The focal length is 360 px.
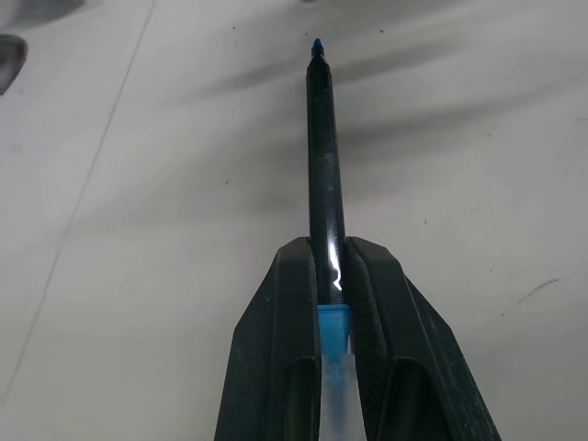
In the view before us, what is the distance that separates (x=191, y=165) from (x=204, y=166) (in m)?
0.010

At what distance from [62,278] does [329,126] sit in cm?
18.9

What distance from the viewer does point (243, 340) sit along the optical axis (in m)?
0.065

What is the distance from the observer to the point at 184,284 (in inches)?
6.71

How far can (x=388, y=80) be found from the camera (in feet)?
0.571

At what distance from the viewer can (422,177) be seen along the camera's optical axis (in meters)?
0.146

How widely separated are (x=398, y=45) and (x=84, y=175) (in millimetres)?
218

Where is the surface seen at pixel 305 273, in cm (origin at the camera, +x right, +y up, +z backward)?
(0.2, -1.1, -7.5)

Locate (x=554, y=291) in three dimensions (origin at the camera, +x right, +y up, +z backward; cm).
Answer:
(8.2, -2.2, -11.3)

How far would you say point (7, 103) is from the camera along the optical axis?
36.6cm

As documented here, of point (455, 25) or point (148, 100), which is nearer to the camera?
point (455, 25)

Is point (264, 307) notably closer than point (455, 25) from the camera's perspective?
Yes

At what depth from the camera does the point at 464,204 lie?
13.5 cm

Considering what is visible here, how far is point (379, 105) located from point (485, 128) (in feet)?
0.156

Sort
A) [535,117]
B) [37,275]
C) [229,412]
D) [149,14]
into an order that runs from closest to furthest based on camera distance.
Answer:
[229,412]
[535,117]
[37,275]
[149,14]

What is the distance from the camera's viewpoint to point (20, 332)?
8.21 inches

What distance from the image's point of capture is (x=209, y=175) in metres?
0.195

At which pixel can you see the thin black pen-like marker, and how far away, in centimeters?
(324, 174), 10.5 centimeters
